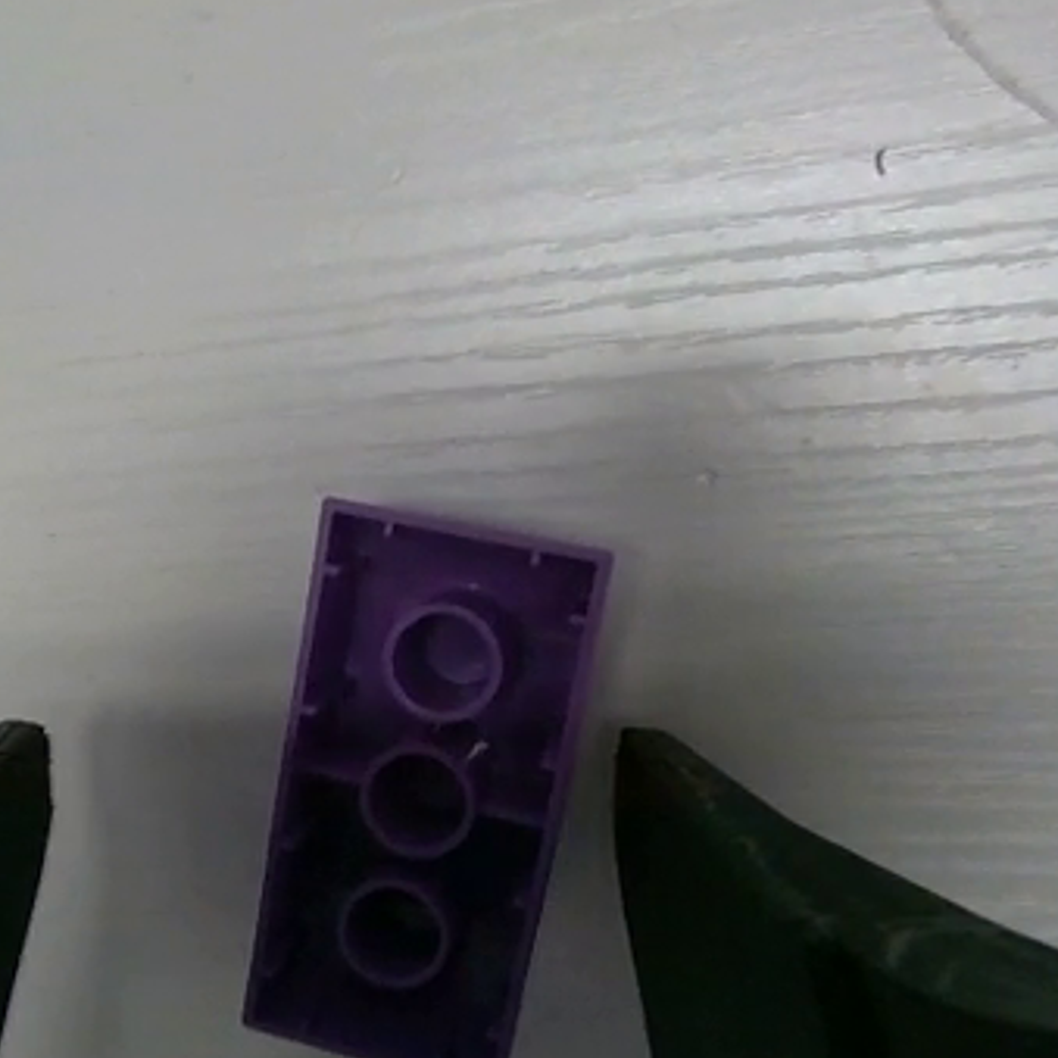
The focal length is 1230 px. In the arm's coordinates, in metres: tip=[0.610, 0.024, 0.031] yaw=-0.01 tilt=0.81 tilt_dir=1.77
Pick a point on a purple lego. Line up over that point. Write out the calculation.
Purple lego: at (444, 660)
Where the gripper would land: (325, 755)
Error right in the picture ≈ 0.014 m
Error up in the picture ≈ 0.011 m
Picture right, in the arm's axes = (cos(yaw), sin(yaw)) = (cos(-0.01), sin(-0.01)) = (1.000, -0.010)
Picture up, in the arm's axes = (-sin(yaw), cos(yaw)) = (0.010, 1.000)
Move = error right · picture right + error up · picture up = 0.014 · (1.000, -0.010) + 0.011 · (0.010, 1.000) = (0.014, 0.011) m
Target = tip + move = (0.610, 0.024) + (0.014, 0.011) = (0.624, 0.035) m
Distance to move = √(0.014² + 0.011²) = 0.018 m
Lined up before moving (within 0.02 m)? 0.018 < 0.02, so yes
